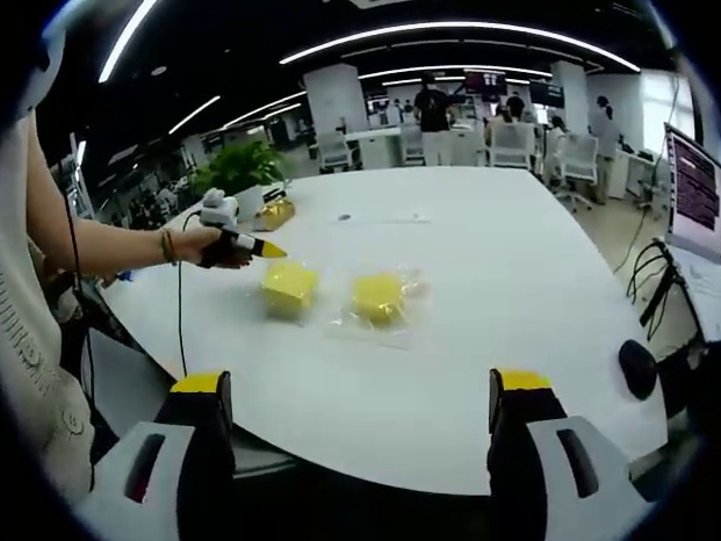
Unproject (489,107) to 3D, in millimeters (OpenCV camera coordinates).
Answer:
(1751, -2203, 2437)

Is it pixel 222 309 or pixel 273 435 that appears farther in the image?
pixel 222 309

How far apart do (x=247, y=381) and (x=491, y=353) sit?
13.75 inches

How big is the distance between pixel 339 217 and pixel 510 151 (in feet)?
8.26

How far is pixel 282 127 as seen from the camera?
16.829 feet

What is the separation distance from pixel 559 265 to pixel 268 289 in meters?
0.56

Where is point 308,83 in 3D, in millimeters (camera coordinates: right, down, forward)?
(-1243, -4463, 4491)

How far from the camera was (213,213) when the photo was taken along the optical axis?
1.261 ft

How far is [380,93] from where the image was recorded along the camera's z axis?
498.9 centimetres

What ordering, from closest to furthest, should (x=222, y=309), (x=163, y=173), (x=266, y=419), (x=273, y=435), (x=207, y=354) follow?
(x=273, y=435) → (x=266, y=419) → (x=207, y=354) → (x=222, y=309) → (x=163, y=173)

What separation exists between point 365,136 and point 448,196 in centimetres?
275.9

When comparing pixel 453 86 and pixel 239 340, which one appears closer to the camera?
pixel 239 340

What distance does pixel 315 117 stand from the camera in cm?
497.9

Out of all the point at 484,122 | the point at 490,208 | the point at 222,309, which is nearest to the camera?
the point at 222,309

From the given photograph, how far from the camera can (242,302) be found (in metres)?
0.48

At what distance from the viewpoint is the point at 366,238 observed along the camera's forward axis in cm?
59.6

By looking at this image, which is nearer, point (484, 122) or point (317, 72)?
point (484, 122)

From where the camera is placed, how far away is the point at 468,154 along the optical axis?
8.776ft

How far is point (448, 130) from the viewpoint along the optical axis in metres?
2.44

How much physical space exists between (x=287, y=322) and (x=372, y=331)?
152mm

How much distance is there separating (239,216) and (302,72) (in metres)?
5.68

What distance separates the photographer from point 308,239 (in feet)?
2.14

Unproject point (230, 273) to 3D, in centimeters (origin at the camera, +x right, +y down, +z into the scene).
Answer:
(-34.8, 0.9, 59.2)
